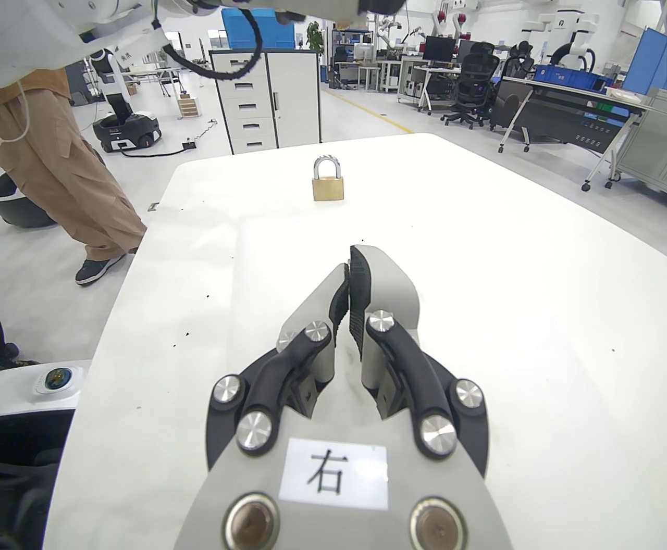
The estimated depth of the point at (579,326) from the camera is 19 centimetres.
The estimated depth of the point at (385,64) from the camera is 497 centimetres.
The estimated depth of the point at (249,327) from the camera is 21 centimetres.
The estimated depth of the point at (185,472) from the camera is 13 centimetres.
The estimated depth of the point at (590,370) from the camera is 16 centimetres.
The estimated depth of the point at (102,290) from the camera is 115 centimetres.
The camera depth at the point at (551,8) is 368 centimetres.
The actual distance between the point at (579,326) and the point at (551,8) is close to 663 centimetres.
